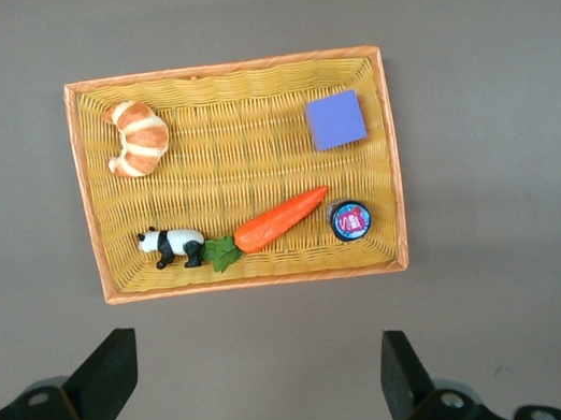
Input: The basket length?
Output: Approximately 39.6 cm.
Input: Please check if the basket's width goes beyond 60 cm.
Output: No.
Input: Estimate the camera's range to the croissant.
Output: Approximately 52.4 cm.
